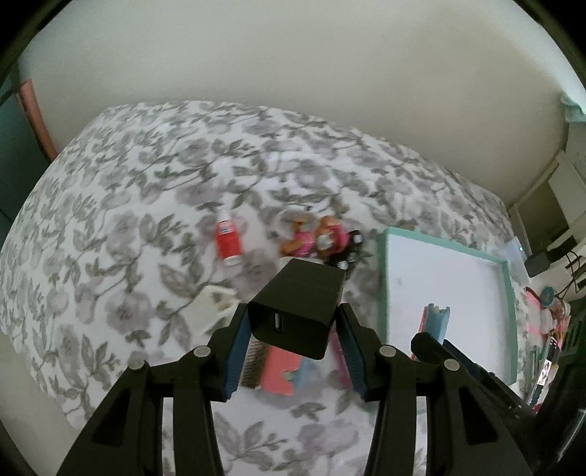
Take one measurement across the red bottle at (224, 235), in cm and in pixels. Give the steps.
True size ≈ 2.8 cm
Edge pixels: (215, 237), (238, 232)
Size in pixels = √((238 − 215)² + (237 − 232)²) = 24 px
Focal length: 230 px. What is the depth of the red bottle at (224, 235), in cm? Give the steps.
Distance from the camera = focal length × true size / size in pixels = 230 × 2.8 / 24 = 26.8 cm
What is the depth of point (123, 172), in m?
0.307
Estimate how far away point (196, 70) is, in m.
0.378
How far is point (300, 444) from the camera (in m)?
0.171
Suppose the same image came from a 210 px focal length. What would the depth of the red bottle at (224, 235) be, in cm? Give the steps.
Distance from the camera = focal length × true size / size in pixels = 210 × 2.8 / 24 = 24.5 cm
